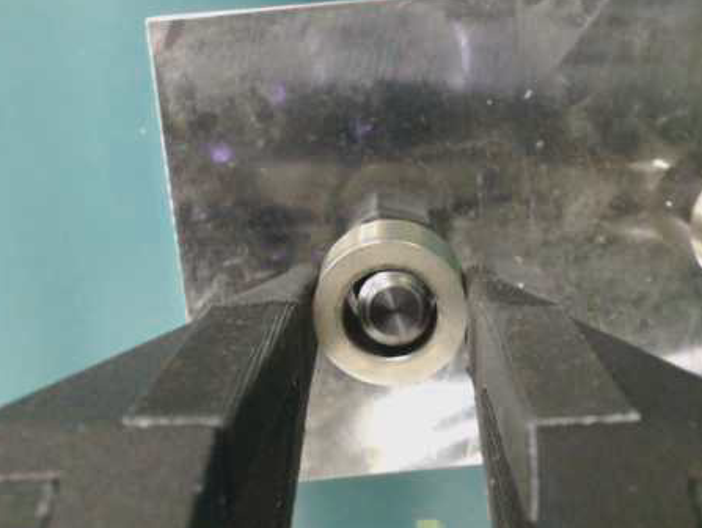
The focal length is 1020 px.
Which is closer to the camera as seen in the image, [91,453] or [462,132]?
[91,453]

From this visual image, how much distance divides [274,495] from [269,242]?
3.54 inches

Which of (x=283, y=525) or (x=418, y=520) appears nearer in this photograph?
(x=283, y=525)

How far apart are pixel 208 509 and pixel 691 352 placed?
14.6cm

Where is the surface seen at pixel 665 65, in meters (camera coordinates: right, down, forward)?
(0.063, -0.040, 0.201)

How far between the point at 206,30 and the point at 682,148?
0.098m

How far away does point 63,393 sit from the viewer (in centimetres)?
9.8

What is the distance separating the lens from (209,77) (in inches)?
8.00

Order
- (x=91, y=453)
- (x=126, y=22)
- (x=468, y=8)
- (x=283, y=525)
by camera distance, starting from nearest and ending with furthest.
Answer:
(x=91, y=453)
(x=283, y=525)
(x=468, y=8)
(x=126, y=22)

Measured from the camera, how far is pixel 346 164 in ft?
0.676

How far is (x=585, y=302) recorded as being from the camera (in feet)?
0.692

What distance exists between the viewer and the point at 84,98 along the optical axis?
233mm

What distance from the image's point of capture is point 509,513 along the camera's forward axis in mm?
119

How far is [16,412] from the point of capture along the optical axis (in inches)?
3.68

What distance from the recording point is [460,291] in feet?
0.522

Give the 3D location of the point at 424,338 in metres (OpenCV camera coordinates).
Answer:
(0.012, 0.012, 0.162)

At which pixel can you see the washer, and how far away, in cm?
[390, 300], 15.8 cm

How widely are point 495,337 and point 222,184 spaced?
10.0cm
